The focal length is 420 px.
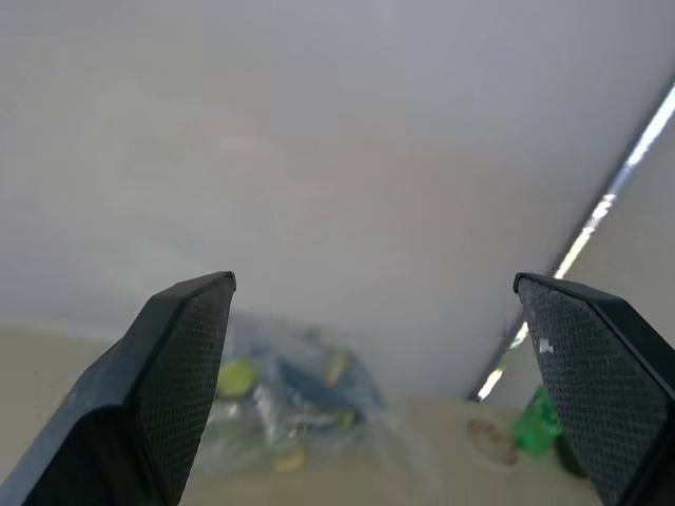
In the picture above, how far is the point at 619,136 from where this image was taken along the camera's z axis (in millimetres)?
782

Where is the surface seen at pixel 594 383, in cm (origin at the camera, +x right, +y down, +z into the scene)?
(4.6, 2.3, 7.4)

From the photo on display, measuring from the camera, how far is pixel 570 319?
0.082 meters

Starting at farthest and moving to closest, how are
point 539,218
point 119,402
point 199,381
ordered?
1. point 539,218
2. point 199,381
3. point 119,402

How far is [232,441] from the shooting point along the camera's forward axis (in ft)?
1.364

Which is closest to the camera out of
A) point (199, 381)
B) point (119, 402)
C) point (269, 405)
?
point (119, 402)

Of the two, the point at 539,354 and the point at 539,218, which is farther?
the point at 539,218

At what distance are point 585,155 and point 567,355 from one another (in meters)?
0.844

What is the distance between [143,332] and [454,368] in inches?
34.25

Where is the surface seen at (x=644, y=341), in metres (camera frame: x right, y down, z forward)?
(0.050, 0.014, 0.067)

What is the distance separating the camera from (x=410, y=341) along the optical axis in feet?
2.660

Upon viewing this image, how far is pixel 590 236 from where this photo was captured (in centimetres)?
81.7

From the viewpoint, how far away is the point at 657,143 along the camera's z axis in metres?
0.771

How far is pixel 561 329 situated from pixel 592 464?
0.99 inches

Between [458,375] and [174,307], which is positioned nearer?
[174,307]

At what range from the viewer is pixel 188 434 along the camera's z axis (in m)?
0.075

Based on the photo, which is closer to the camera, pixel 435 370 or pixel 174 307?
pixel 174 307

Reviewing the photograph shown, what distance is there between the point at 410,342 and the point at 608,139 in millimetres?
535

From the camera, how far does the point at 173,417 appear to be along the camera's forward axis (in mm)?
69

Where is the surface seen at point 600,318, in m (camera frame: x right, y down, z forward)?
(0.046, 0.011, 0.073)

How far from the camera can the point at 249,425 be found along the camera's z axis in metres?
0.433

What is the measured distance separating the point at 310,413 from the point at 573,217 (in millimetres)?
646

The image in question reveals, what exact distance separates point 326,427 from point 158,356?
45.3 centimetres
